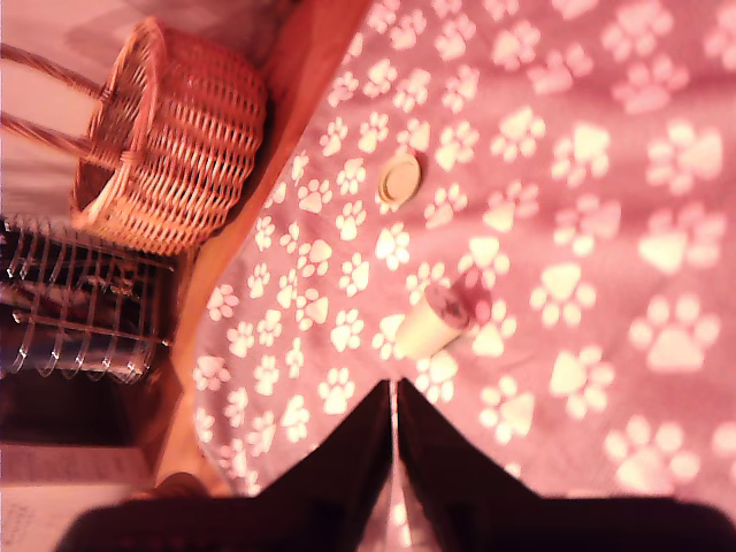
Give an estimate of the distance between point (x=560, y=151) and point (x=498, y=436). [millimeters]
155mm or so.
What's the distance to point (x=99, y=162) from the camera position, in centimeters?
It's about 46.2cm away.
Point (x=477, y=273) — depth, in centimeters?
I'd say 30.0cm.
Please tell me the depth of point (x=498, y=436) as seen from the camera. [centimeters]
27.0cm, roughly.
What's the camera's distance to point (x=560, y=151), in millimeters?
About 279mm from the camera.
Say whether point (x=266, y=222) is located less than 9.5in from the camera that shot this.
No.
